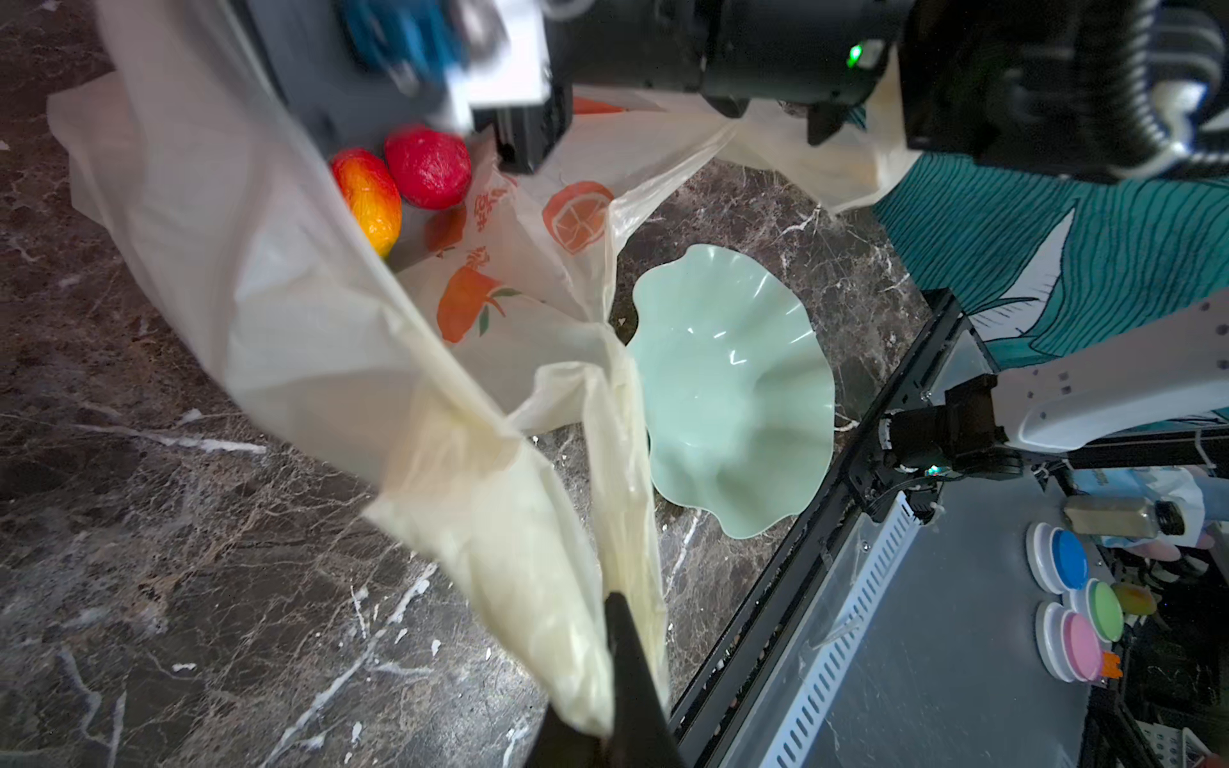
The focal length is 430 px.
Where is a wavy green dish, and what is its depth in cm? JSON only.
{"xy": [736, 374], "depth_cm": 42.7}
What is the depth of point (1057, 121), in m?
0.101
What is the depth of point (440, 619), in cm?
28.1
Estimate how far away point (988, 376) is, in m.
0.413
